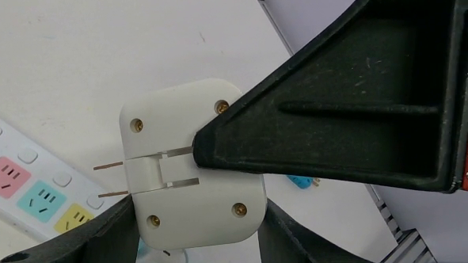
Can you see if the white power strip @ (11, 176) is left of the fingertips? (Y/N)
Y
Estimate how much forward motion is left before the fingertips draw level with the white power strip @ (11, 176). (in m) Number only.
0.104
